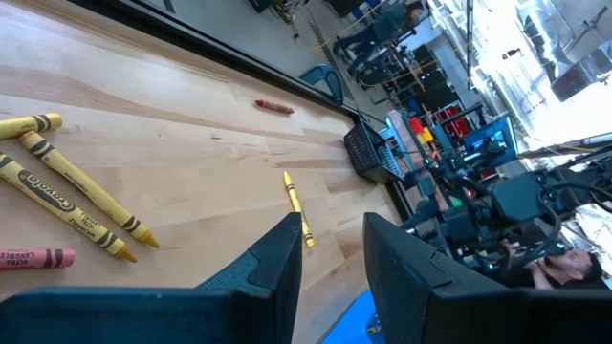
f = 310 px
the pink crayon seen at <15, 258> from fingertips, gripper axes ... left by 14 cm / down by 3 cm / forward by 2 cm
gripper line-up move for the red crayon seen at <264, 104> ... left by 7 cm / up by 0 cm
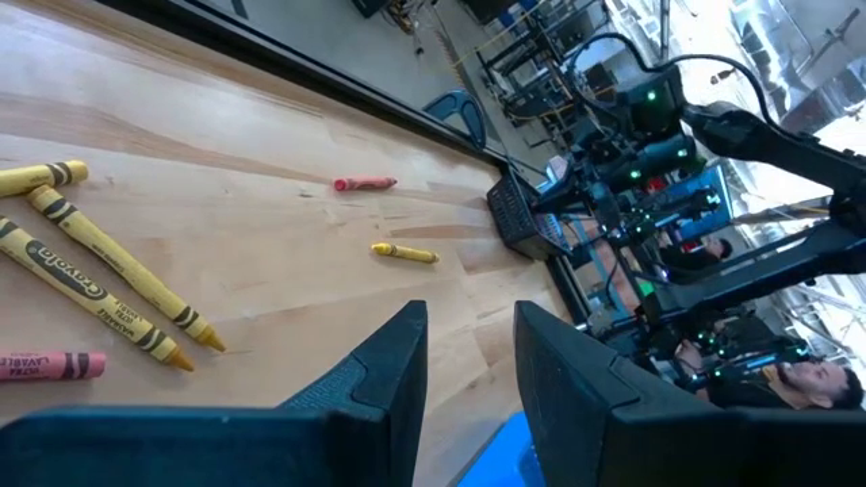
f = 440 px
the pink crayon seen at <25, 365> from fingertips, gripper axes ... left by 14 cm / down by 3 cm / forward by 2 cm
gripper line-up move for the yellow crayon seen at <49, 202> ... left by 16 cm / up by 2 cm
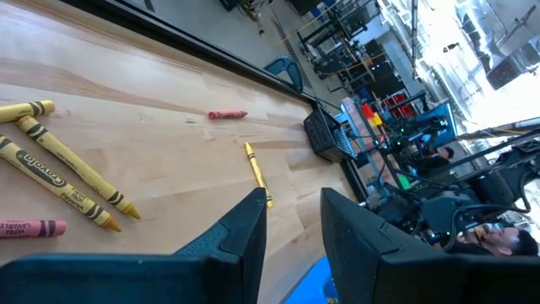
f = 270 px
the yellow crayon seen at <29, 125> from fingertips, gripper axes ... left by 16 cm / up by 2 cm / forward by 6 cm
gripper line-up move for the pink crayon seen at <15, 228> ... left by 14 cm / down by 3 cm
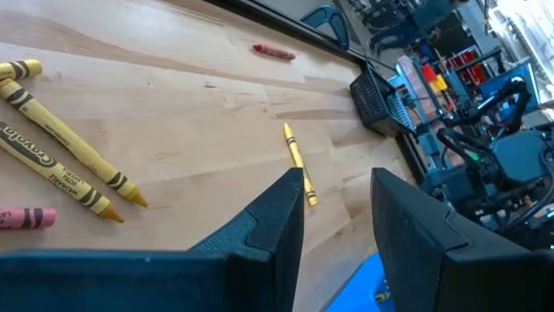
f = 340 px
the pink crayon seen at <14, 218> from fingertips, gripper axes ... left by 14 cm / down by 3 cm / forward by 2 cm
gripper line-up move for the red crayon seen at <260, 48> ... left by 7 cm / up by 0 cm
